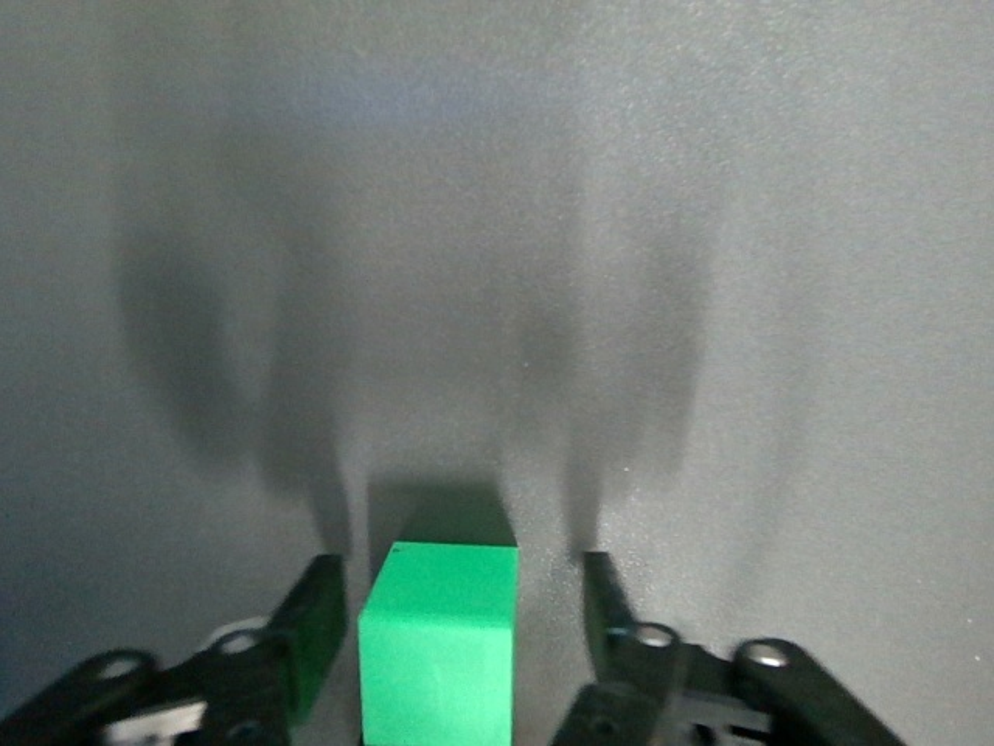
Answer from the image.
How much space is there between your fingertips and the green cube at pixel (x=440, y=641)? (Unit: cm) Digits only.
4.2

